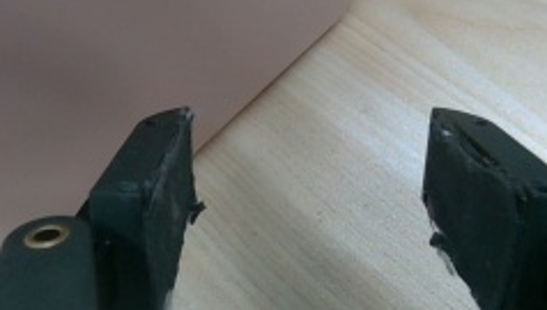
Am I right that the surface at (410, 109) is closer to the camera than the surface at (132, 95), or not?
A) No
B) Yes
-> A
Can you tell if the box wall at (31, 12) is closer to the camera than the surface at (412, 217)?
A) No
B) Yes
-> B
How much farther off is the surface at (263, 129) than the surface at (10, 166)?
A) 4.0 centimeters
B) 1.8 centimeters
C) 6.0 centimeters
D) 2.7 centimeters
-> C
